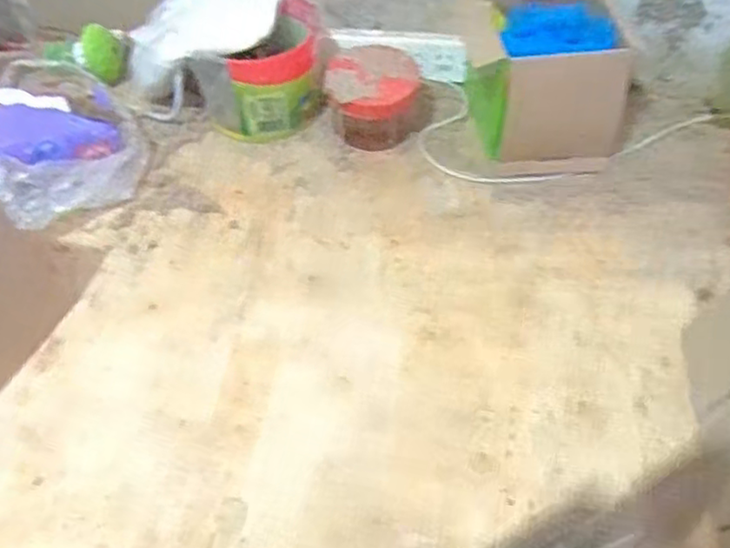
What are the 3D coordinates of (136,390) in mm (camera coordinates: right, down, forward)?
(-208, 106, 612)

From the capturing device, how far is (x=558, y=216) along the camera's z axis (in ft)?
2.370

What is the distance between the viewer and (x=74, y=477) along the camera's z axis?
563 mm

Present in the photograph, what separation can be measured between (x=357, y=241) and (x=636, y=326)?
0.946 feet

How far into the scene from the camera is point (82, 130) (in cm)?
75.0

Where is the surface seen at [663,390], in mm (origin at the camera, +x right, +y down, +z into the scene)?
(267, 104, 602)

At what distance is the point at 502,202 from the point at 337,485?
358 mm

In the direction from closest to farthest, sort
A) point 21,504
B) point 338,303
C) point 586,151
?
point 21,504 → point 338,303 → point 586,151

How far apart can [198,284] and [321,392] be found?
179 mm

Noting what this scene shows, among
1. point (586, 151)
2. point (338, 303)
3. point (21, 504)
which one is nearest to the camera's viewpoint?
point (21, 504)

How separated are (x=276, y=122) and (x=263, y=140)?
0.028 m

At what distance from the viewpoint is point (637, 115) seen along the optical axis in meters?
0.821

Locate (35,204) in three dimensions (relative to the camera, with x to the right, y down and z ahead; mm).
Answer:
(-344, -72, 702)

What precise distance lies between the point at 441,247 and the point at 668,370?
0.244 meters

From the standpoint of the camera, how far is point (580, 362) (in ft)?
2.049

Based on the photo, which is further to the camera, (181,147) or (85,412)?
(181,147)

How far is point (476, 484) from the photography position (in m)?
0.555

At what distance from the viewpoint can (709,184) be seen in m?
0.749

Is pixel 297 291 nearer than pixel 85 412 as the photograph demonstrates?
No

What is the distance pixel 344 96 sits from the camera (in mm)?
749

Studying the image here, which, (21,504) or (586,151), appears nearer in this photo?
(21,504)

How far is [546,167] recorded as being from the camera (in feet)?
2.450

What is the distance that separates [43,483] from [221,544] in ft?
0.534
